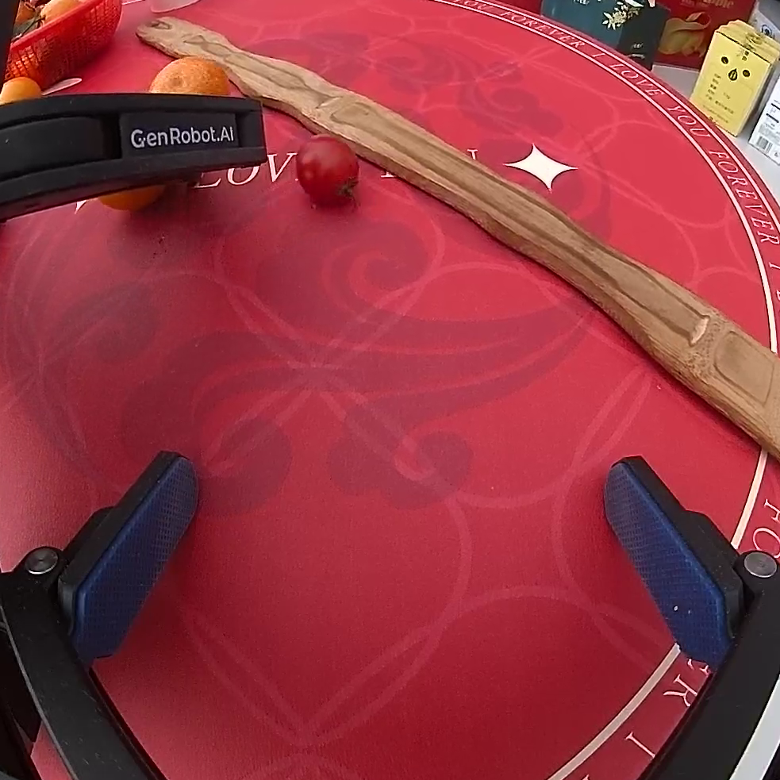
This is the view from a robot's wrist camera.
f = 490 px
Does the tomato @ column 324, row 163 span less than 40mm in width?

yes

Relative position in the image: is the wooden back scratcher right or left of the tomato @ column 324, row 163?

right

